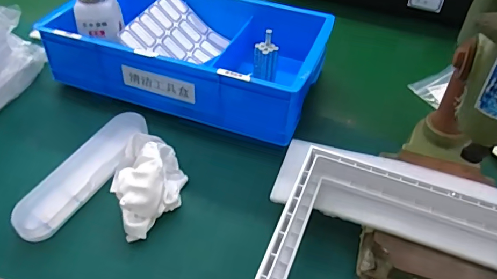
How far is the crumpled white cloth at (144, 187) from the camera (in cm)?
44.6
